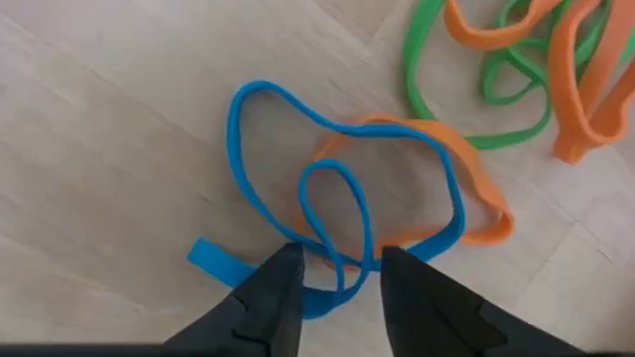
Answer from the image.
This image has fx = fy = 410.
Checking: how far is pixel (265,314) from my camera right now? 6.5 cm.
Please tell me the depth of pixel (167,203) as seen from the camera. 10.8 cm.
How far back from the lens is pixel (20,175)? 9.9 cm.
